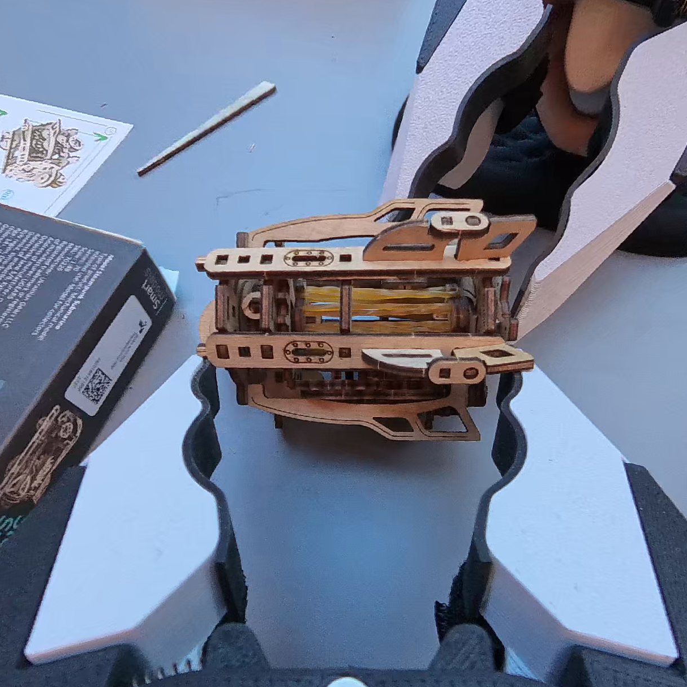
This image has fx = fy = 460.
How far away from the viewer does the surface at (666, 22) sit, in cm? 13.9 centimetres
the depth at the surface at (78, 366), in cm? 16.1 centimetres
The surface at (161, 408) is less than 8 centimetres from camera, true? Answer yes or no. no
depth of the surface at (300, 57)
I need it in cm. 32.4 centimetres
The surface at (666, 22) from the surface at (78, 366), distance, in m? 0.212 metres
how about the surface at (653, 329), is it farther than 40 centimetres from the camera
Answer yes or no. no
